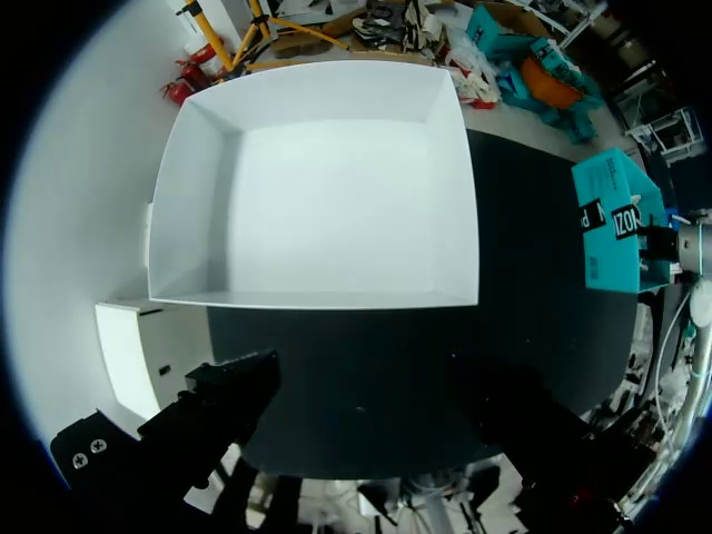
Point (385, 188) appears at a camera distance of 34.1 cm.
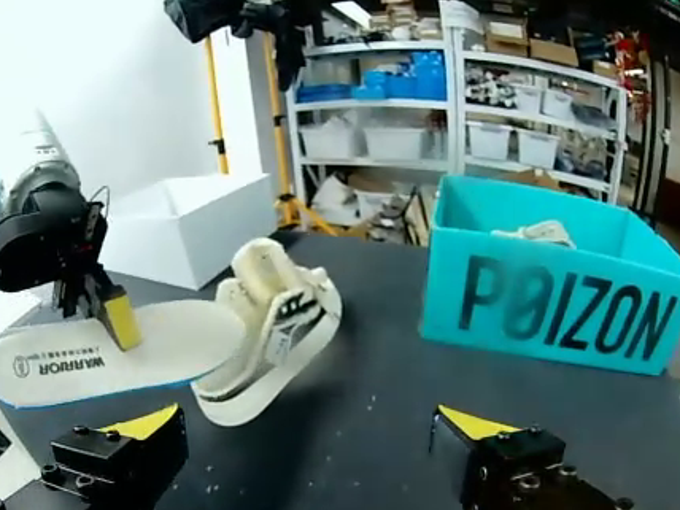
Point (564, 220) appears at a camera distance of 52.9 cm.
